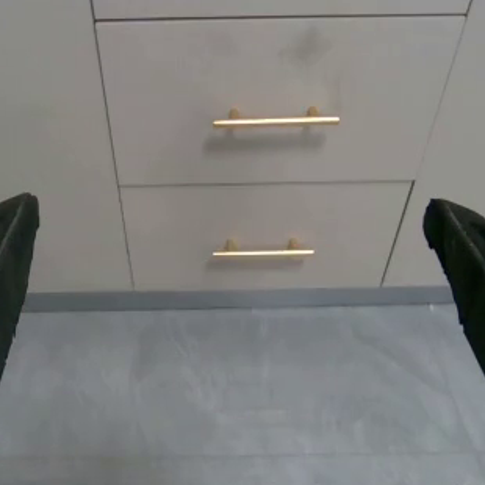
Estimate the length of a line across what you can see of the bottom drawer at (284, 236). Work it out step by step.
True span ≈ 36.8 cm
Edge pixels: (129, 238), (395, 235)
Span in pixels = √((395 − 129)² + (238 − 235)²) = 266 px
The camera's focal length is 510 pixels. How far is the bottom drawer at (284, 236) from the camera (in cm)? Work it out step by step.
Distance from the camera = focal length × true span ÷ span in pixels = 510 × 36.8 ÷ 266 = 70.6 cm
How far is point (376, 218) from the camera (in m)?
0.681
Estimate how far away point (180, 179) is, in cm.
63.5
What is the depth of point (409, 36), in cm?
50.8
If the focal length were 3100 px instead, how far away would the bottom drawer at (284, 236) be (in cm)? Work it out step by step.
Distance from the camera = focal length × true span ÷ span in pixels = 3100 × 36.8 ÷ 266 = 428.9 cm
